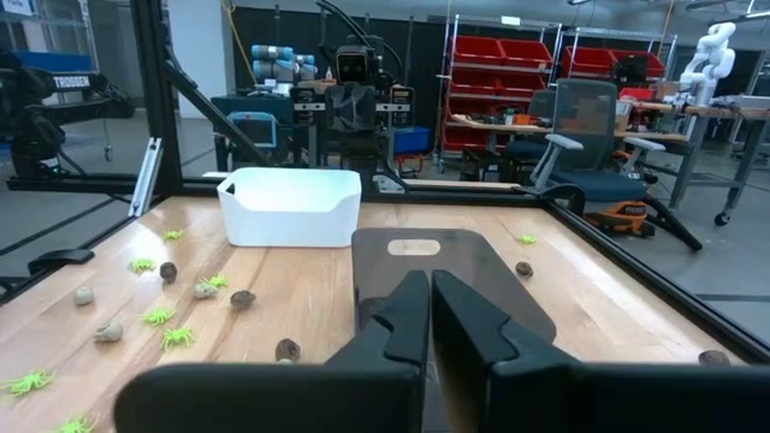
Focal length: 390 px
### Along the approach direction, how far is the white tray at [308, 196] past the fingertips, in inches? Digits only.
16

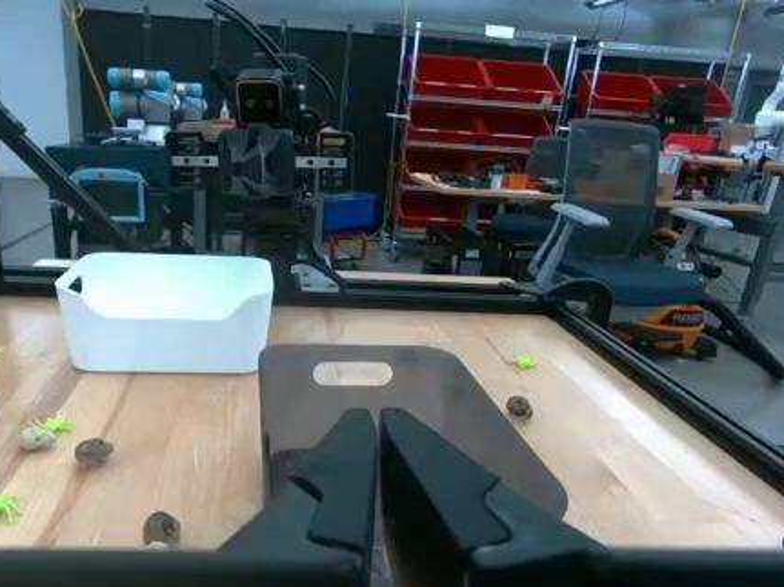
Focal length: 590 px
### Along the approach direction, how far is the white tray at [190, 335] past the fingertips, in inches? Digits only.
13

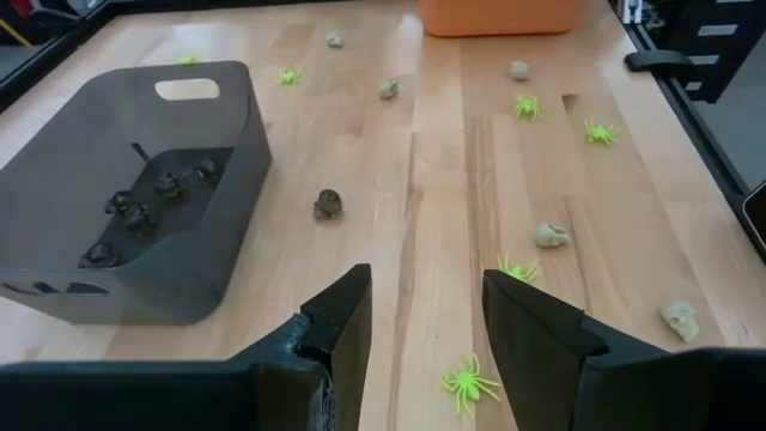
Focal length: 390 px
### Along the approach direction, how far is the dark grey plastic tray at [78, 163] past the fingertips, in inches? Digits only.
8

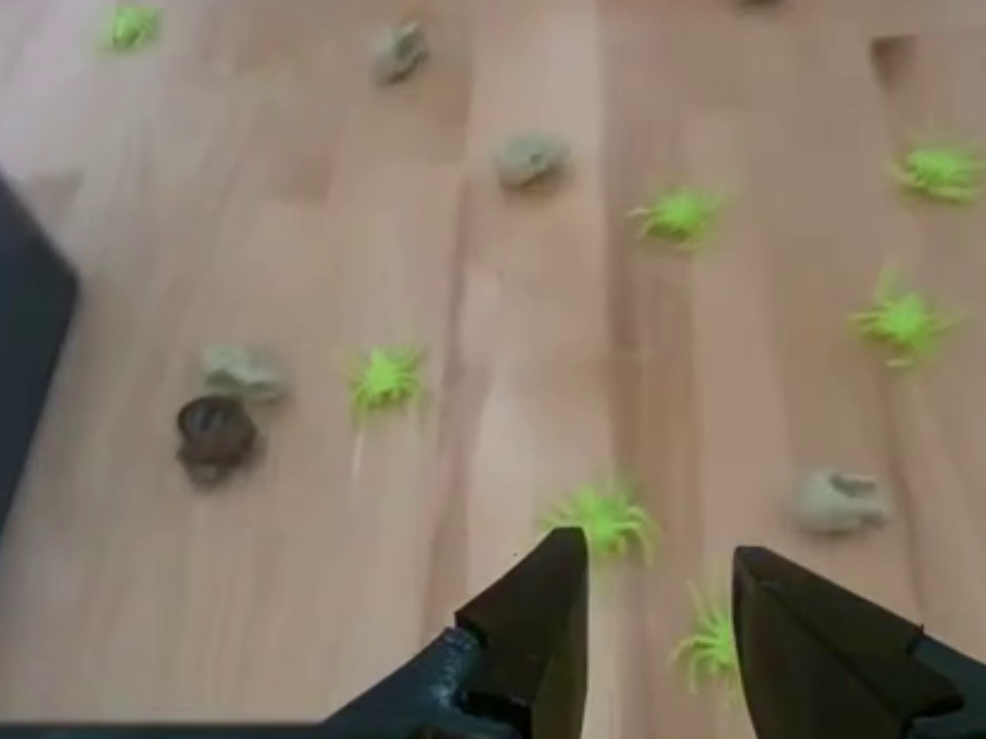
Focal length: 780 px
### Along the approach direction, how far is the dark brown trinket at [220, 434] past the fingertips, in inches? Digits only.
4

